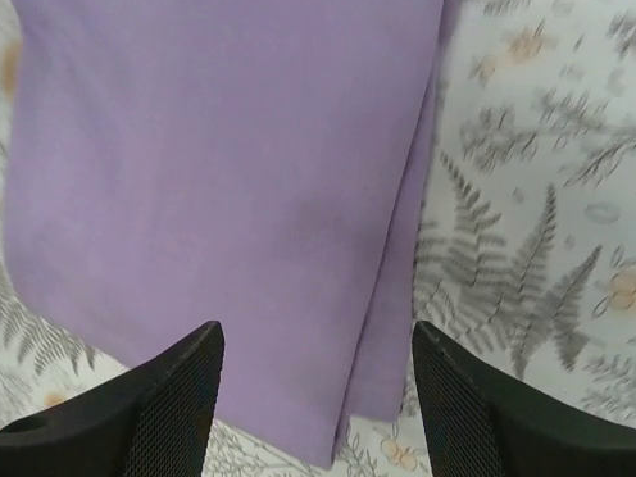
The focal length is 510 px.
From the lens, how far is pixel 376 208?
0.219 m

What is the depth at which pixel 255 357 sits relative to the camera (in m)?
0.260

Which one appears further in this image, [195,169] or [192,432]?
[195,169]

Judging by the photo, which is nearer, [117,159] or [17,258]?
[117,159]

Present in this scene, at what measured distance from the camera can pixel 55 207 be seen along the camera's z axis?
325 millimetres

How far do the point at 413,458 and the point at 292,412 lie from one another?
0.063 metres

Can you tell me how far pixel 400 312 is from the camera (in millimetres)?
221

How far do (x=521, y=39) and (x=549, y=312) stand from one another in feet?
0.337

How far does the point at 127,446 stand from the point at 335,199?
165 millimetres

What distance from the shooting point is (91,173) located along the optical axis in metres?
0.305

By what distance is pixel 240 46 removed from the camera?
0.244 m

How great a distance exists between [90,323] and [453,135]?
24.8 centimetres

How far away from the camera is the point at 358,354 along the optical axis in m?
0.234

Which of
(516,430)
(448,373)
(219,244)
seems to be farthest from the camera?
(219,244)

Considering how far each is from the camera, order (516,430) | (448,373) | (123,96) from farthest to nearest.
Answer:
(123,96) > (448,373) > (516,430)

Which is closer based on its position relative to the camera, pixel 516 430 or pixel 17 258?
pixel 516 430

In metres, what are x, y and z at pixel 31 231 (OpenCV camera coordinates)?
(-0.191, -0.005, 0.336)

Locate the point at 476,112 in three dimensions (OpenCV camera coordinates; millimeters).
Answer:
(61, -49, 197)

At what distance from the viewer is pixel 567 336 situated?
190mm

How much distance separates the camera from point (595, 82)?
0.581 ft

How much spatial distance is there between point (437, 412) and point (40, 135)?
1.021 ft

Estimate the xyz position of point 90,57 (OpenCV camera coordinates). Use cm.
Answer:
(-13.0, -10.3, 29.3)

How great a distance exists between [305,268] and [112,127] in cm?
14.6
